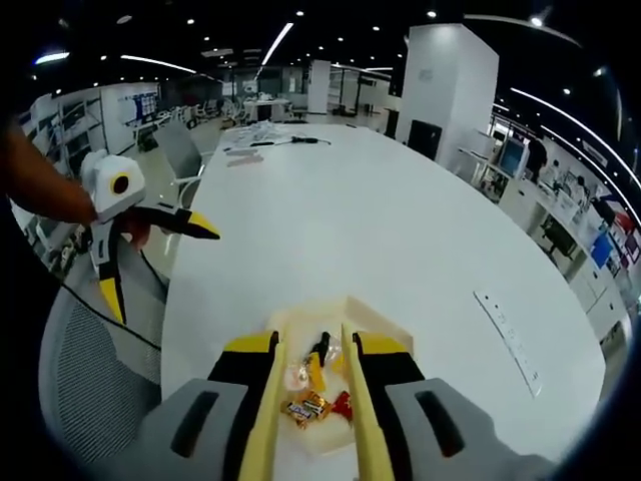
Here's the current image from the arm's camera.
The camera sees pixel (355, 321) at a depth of 11.5 inches.
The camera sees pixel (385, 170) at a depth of 31.6 inches.
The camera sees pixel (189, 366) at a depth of 8.6 inches.
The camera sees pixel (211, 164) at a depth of 29.8 inches.
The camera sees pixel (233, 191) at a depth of 22.9 inches.
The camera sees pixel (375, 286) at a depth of 14.1 inches.
